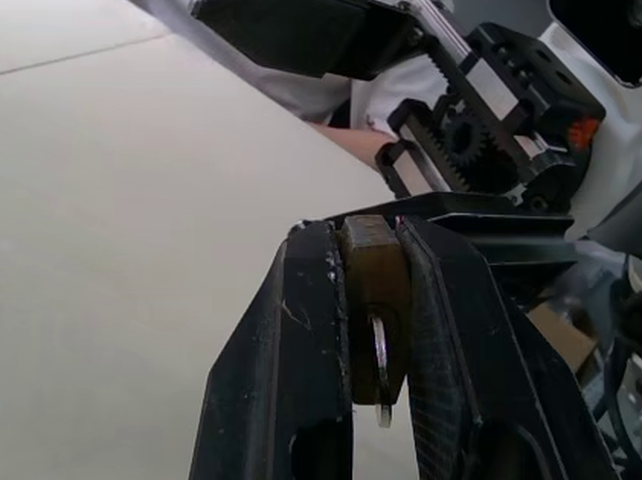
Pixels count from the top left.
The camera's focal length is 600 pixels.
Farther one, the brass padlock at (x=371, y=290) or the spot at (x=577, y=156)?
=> Probably the spot at (x=577, y=156).
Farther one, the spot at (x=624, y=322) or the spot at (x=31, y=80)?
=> Probably the spot at (x=31, y=80).
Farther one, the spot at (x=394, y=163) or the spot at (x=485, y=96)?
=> Probably the spot at (x=394, y=163).
